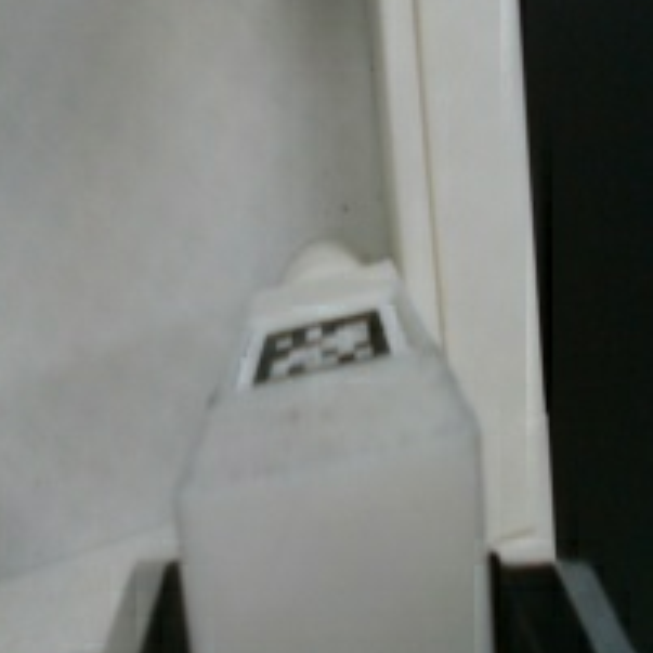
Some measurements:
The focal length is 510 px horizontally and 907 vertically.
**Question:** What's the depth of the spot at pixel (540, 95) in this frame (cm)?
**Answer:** ~13.6 centimeters

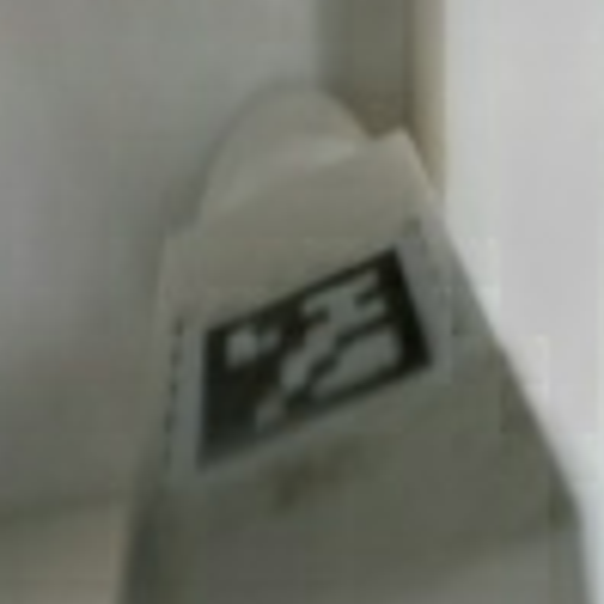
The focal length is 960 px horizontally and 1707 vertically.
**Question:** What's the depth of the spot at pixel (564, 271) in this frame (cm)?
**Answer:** ~13.3 centimeters

